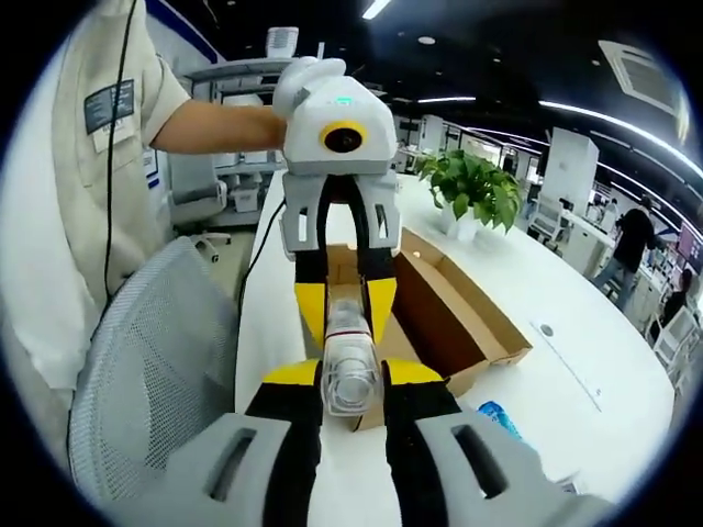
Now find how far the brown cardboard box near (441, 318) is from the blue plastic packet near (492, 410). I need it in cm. 15.0
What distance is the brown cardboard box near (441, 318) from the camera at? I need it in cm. 29.9
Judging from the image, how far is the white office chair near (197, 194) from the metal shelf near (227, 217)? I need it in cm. 55.7
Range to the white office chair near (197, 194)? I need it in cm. 173.5
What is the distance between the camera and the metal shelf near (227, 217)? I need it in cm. 227.0
